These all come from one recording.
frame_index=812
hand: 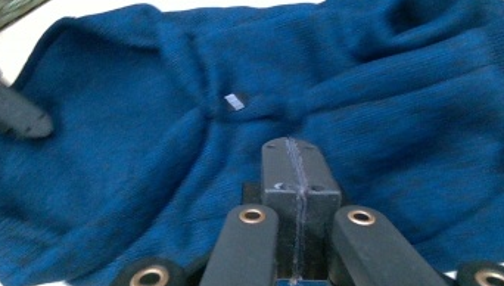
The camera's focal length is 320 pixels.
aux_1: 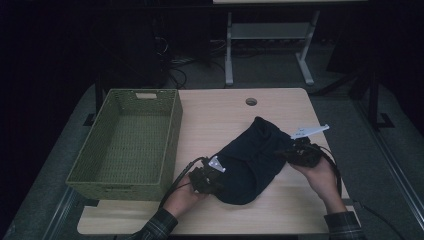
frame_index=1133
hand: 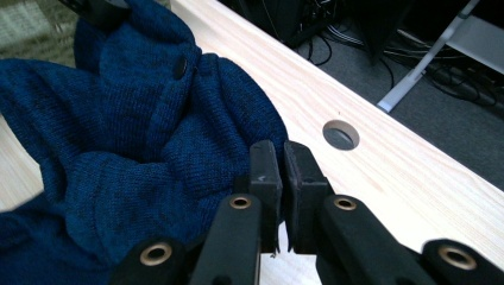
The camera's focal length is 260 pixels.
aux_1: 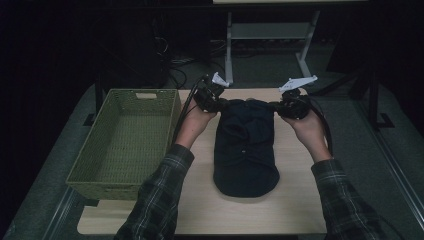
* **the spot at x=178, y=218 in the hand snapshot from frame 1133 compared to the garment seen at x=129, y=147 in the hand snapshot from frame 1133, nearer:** The spot at x=178, y=218 in the hand snapshot from frame 1133
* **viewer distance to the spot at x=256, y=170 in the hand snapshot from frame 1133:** 3.2 in
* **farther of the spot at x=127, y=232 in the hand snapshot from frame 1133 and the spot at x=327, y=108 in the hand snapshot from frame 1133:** The spot at x=327, y=108 in the hand snapshot from frame 1133
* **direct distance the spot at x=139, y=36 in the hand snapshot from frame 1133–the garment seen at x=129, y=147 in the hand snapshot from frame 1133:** 2.7 in
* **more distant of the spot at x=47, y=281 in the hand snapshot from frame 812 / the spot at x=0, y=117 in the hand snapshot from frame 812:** The spot at x=0, y=117 in the hand snapshot from frame 812
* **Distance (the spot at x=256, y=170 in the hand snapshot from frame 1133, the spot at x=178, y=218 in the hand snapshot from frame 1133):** 1.6 in
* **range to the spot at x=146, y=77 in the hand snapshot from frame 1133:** 5.1 in
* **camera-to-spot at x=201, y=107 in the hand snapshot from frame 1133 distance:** 4.8 in
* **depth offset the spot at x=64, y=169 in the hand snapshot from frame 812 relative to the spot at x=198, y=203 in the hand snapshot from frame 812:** 1.5 in
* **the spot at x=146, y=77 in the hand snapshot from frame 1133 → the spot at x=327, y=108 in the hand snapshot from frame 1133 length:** 11.3 in
